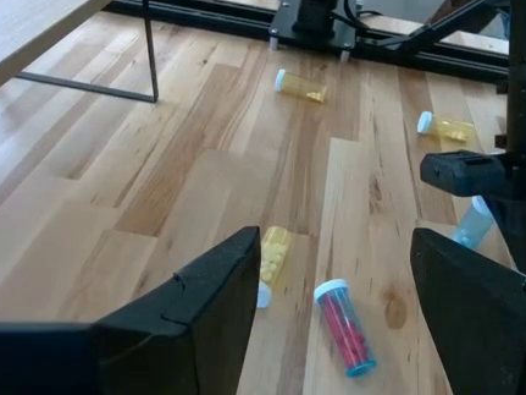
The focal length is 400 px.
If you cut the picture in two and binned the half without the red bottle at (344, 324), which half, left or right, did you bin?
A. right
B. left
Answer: B. left
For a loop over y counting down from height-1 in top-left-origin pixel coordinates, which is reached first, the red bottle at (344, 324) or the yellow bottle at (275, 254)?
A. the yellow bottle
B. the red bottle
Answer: B. the red bottle
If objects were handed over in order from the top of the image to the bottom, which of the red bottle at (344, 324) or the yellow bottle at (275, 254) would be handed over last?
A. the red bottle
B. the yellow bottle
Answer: A. the red bottle
